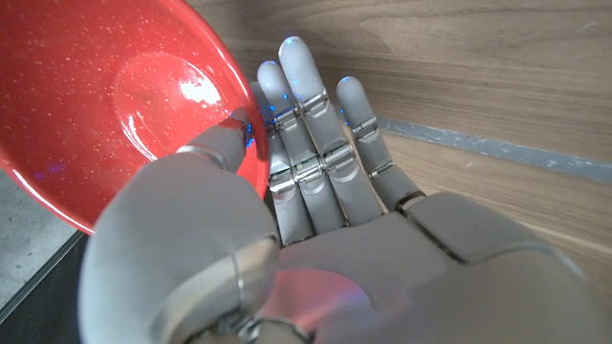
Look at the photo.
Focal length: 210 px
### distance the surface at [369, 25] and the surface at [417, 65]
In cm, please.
5.8

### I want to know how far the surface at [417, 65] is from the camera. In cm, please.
20.4

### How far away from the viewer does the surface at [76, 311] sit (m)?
0.490

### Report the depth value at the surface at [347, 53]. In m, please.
0.227

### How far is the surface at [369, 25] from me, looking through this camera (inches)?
7.9

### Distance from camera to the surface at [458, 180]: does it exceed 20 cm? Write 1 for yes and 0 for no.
1

